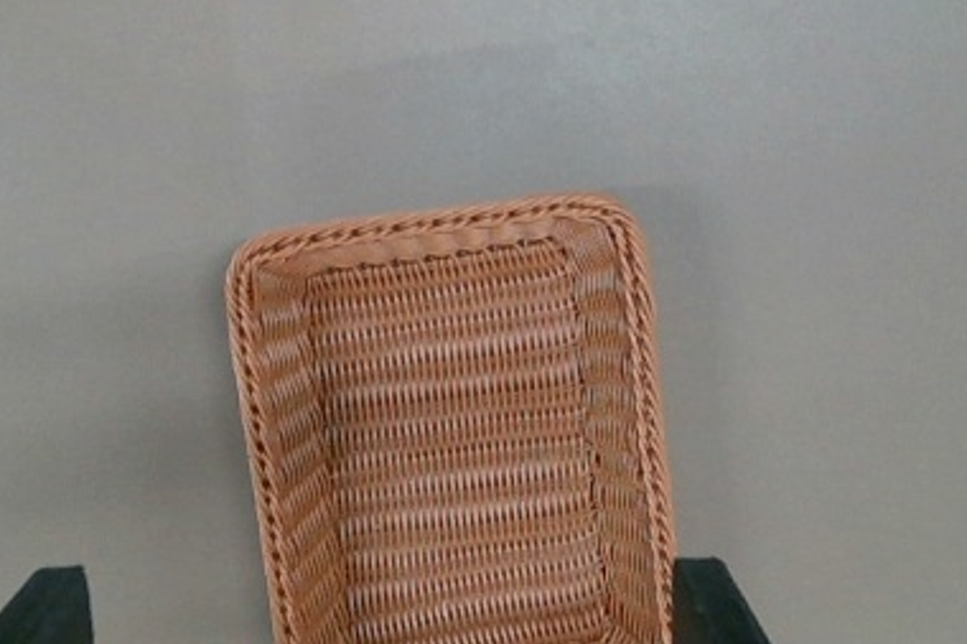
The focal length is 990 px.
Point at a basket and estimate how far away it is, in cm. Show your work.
Position in the image: (446, 370)
Edges: (258, 513), (665, 461)
Size in pixels = sqrt((665 - 258)^2 + (513 - 461)^2) = 410 px
Physical size: about 24.5 cm
Distance = focal length * physical size / size in pixels = 990 * 24.5 / 410 = 59.2 cm
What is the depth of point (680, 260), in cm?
62.6
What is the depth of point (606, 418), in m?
0.61
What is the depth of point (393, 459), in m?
0.64
